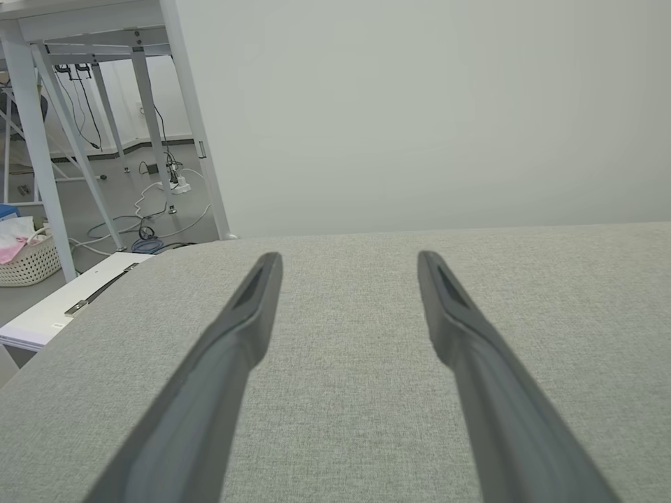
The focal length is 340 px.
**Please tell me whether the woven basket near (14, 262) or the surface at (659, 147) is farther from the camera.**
The woven basket near (14, 262)

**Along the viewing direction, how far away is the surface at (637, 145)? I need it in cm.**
61.6 centimeters

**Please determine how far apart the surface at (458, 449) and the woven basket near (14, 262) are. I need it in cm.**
143.9 centimeters

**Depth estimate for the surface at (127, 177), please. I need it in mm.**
2273 millimeters

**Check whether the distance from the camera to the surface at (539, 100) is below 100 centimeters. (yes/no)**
Yes

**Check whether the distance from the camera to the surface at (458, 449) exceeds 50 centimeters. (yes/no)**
No

